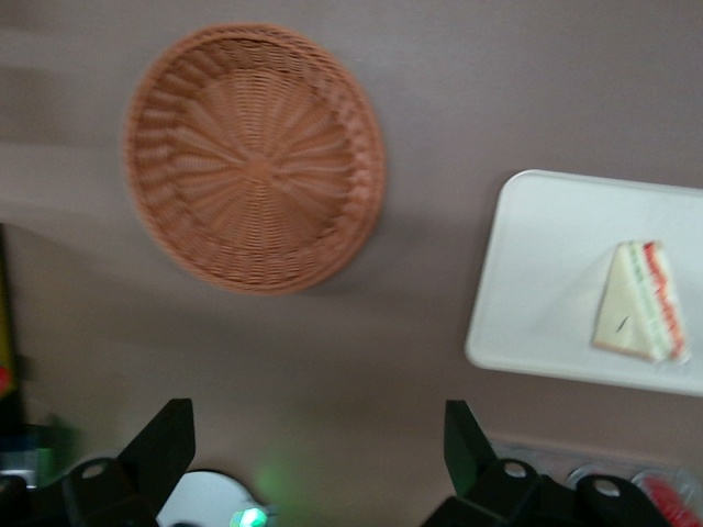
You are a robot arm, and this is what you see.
- In the camera on the hand, the basket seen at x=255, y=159 is how much up or down from the gripper center line? (in mm) Positive means down.
= -124
- What's the approach distance from the fingertips to the basket? (in mm)
= 370
- Give the lateral move that would center the gripper on the basket. (in mm) Use signs: + is right.
= -104
